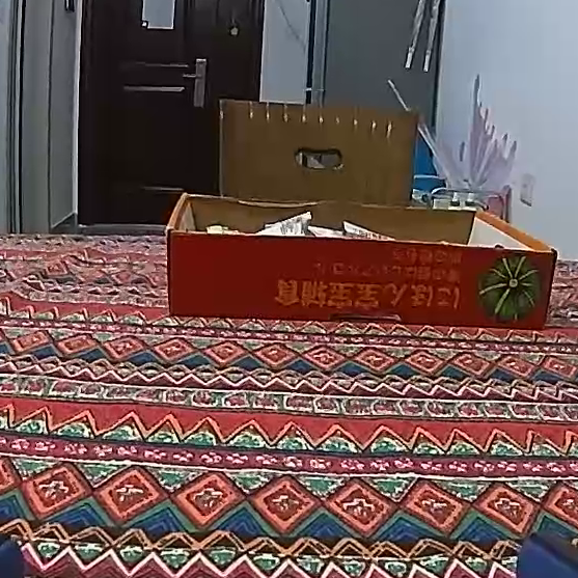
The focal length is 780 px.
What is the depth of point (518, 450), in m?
0.42
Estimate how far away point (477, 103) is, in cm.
264.4
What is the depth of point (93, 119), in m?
4.89
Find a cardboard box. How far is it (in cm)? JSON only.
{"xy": [447, 269], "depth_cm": 62.7}
